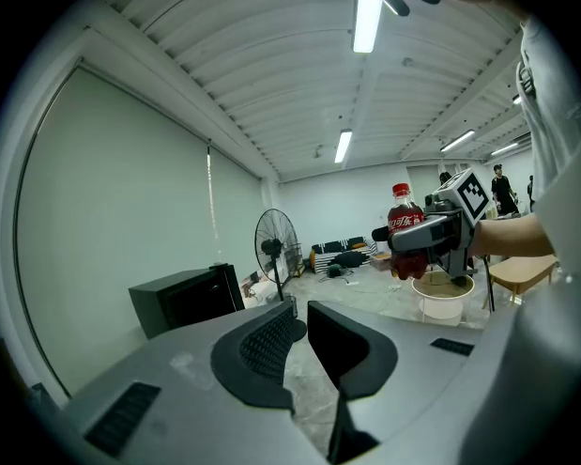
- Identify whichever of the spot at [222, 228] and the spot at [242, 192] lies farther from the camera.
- The spot at [242, 192]
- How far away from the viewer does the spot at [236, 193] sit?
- 2.12 m
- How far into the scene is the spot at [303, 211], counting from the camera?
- 4.01 m
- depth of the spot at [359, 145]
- 2.74 m
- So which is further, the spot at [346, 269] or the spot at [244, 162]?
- The spot at [346, 269]
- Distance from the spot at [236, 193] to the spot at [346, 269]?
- 2.81 m
